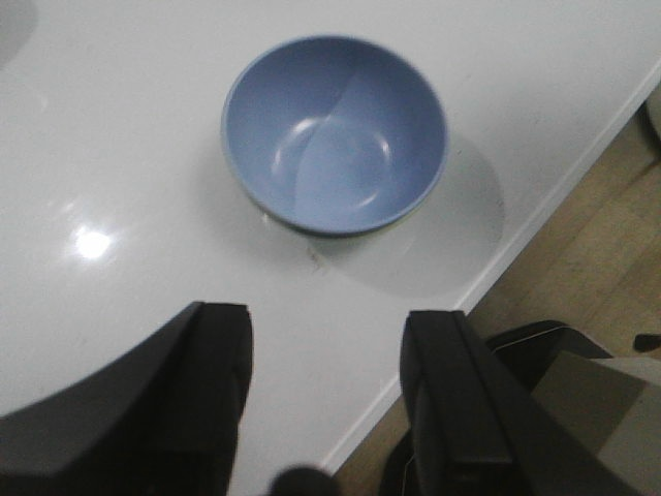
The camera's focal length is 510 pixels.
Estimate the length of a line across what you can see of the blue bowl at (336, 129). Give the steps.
Actual size ≈ 13.5 cm
Edge pixels: (225, 151), (444, 120)
Size in pixels = √((444 - 225)² + (151 - 120)²) = 221 px
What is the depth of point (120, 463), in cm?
7.1
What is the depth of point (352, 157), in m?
0.358
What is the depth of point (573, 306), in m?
1.103
